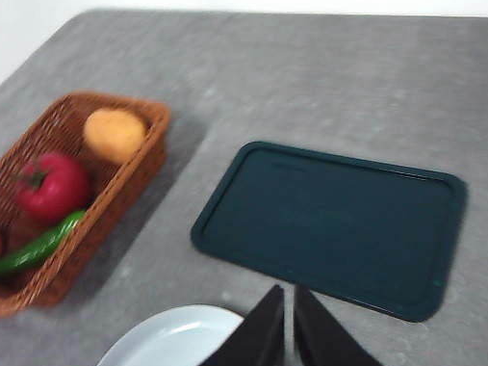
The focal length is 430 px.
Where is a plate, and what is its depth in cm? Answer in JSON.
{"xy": [151, 358], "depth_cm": 40.7}
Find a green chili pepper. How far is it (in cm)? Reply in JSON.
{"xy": [38, 248], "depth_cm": 48.0}
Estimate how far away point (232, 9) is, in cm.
77.9
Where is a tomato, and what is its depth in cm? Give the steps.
Position in the image: (53, 188)
Opposite edges: (36, 160), (67, 214)
Size in the image = √((67 - 36)² + (214 - 160)²) = 62 px
Physical size ≈ 7.3 cm
Distance = focal length × physical size / size in the image = 430 × 7.3 / 62 = 50.6 cm
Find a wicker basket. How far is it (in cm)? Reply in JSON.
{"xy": [42, 286], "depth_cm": 41.7}
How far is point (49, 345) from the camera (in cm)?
44.6
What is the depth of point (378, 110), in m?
0.545
